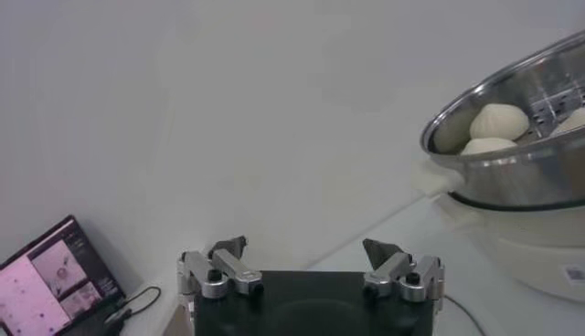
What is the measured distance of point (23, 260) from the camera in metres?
0.786

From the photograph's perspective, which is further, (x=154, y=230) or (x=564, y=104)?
(x=154, y=230)

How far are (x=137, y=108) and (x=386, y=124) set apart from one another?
1.915ft

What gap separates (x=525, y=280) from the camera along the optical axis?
383 millimetres

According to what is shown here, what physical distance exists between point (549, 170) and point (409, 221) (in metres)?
0.429

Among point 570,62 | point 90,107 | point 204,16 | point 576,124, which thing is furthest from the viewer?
point 90,107

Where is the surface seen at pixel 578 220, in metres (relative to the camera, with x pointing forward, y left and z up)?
(0.285, -0.272, -0.045)

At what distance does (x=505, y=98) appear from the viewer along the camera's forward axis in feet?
1.538

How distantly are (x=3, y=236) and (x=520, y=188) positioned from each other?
1.141 metres

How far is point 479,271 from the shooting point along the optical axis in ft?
1.528

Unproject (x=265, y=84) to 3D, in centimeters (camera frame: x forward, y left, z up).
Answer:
(68.3, 6.1, 20.0)

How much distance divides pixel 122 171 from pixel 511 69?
0.826 meters

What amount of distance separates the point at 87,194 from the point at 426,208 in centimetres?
83.6

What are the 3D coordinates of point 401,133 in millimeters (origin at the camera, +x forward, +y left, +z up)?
(696, -253, 91)

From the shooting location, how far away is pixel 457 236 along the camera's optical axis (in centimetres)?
55.7

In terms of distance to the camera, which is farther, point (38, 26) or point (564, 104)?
point (38, 26)

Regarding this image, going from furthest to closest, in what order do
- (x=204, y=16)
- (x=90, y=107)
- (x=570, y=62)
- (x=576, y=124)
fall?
(x=90, y=107) → (x=204, y=16) → (x=570, y=62) → (x=576, y=124)

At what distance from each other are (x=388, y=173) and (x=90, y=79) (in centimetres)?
73.5

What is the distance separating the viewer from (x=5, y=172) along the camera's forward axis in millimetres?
765

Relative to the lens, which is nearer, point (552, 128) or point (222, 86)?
point (552, 128)

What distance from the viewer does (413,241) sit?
2.035 feet

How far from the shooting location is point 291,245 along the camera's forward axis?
0.766 m

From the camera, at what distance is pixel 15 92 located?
2.351 feet
